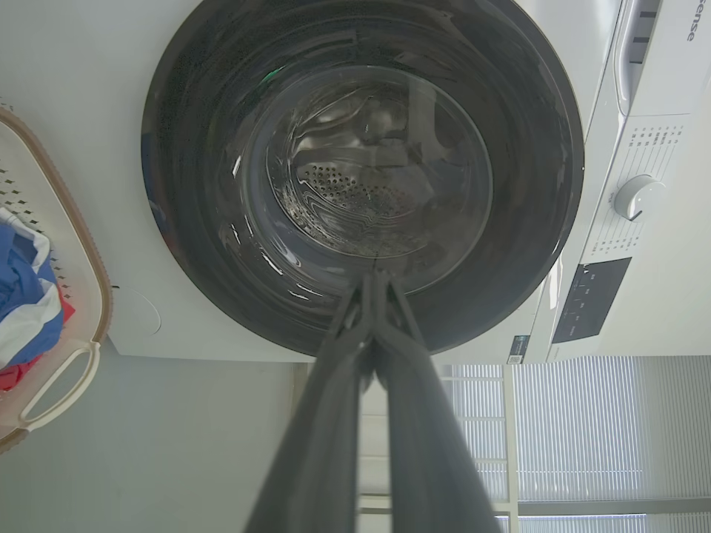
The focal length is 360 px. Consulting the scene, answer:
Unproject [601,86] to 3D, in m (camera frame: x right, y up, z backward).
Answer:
(0.260, 0.191, -0.352)

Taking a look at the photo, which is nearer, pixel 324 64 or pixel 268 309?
pixel 324 64

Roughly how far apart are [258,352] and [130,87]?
417 millimetres

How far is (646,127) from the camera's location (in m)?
0.376

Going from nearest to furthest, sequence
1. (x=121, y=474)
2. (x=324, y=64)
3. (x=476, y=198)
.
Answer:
1. (x=324, y=64)
2. (x=476, y=198)
3. (x=121, y=474)

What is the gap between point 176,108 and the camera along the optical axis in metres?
0.386

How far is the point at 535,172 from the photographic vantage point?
390 mm

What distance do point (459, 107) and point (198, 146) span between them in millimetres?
293

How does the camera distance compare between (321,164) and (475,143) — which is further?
(321,164)

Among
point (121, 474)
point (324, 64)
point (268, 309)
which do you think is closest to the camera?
point (324, 64)

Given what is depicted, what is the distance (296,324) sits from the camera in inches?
21.03

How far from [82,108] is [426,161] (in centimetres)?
40.5

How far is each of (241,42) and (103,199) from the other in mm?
292

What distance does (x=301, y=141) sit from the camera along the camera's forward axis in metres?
0.468

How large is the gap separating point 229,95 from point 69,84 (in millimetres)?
191

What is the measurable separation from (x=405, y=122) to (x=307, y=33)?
144 mm

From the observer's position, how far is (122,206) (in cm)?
49.5

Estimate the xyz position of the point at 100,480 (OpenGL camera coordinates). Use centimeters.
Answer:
(-45.5, -38.3, -67.6)

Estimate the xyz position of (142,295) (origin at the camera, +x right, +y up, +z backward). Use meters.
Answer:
(-0.327, -0.045, -0.587)

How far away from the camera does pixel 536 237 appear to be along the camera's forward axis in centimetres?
42.5

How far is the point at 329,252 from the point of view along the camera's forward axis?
561 mm

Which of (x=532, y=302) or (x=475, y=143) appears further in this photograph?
(x=532, y=302)

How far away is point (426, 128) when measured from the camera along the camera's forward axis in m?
0.424
